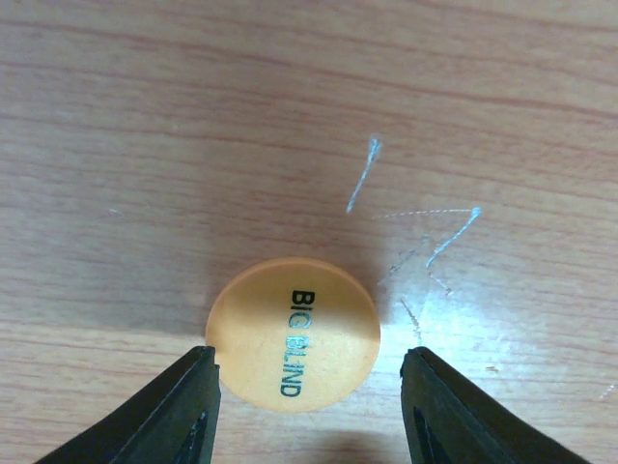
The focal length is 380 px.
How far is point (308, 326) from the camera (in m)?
0.10
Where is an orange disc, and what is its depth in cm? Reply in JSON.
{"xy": [293, 329], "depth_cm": 9.8}
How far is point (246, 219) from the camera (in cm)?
9.6
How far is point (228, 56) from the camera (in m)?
0.08
